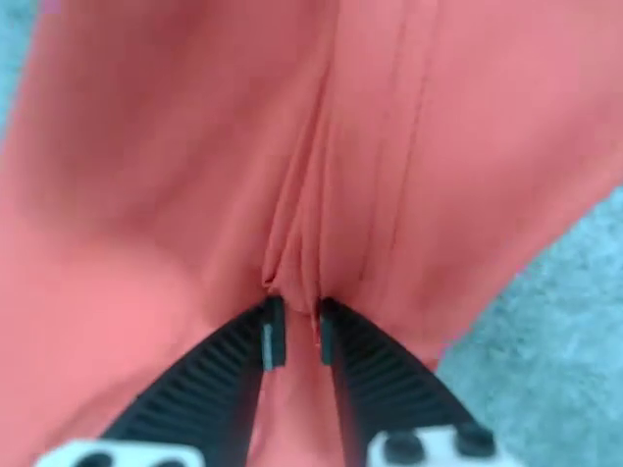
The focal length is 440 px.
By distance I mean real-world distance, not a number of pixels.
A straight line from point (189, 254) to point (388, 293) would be 6 cm long.
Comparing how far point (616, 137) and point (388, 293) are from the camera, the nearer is point (616, 137).
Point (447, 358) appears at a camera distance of 13 cm.
